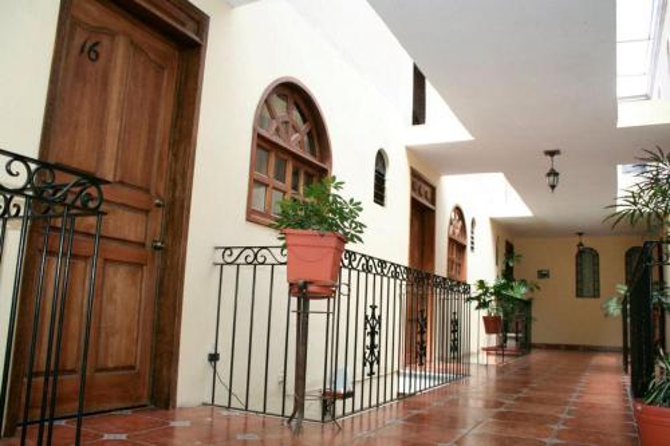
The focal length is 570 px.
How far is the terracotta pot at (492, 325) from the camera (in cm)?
893.8
